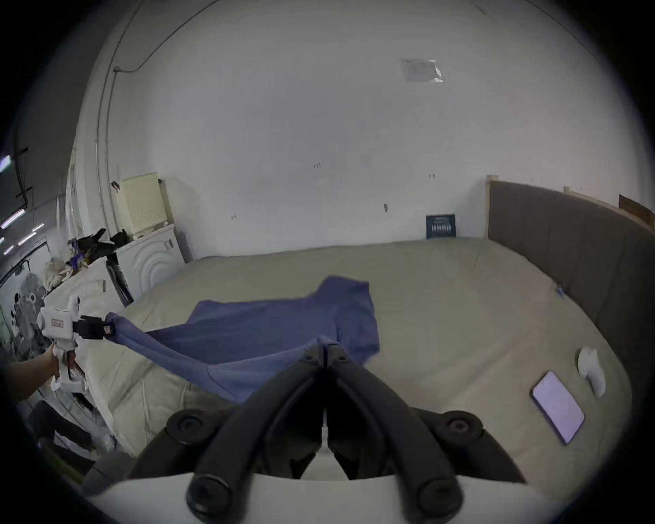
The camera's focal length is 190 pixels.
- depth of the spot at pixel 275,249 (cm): 123.1
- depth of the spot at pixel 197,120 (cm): 95.6
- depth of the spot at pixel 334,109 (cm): 81.9
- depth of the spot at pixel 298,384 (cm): 7.0
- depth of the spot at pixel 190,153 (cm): 107.4
